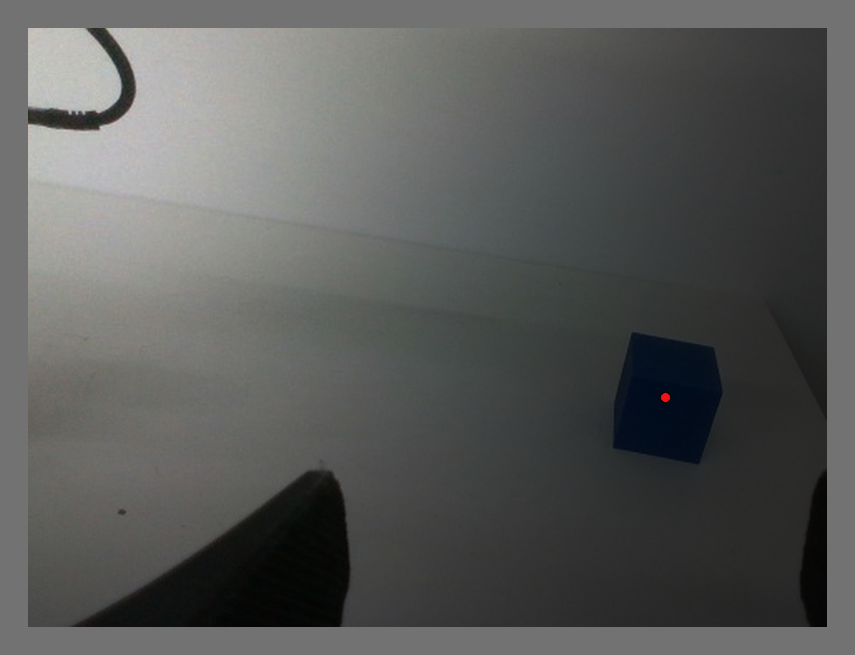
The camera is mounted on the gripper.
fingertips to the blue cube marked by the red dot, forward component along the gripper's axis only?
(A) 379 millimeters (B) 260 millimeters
(B)

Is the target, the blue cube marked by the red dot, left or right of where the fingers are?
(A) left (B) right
(B)

